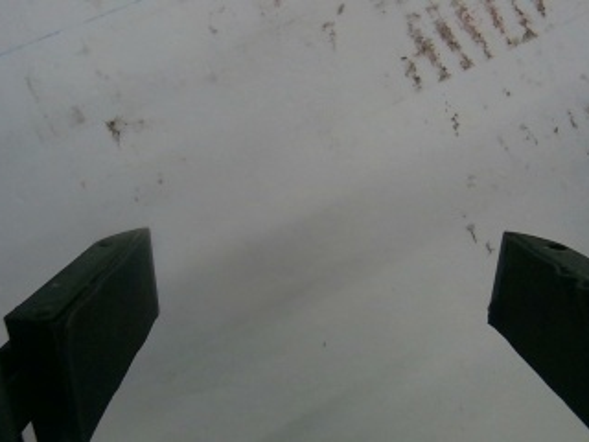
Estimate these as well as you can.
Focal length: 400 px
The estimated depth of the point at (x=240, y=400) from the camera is 14.8cm.
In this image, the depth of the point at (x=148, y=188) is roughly 14.5cm.
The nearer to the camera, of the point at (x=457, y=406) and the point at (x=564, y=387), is the point at (x=564, y=387).
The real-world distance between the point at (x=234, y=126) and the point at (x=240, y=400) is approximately 10.3cm.
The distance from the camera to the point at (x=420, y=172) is 16.2cm.
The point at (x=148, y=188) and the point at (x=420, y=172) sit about 10.6cm from each other.
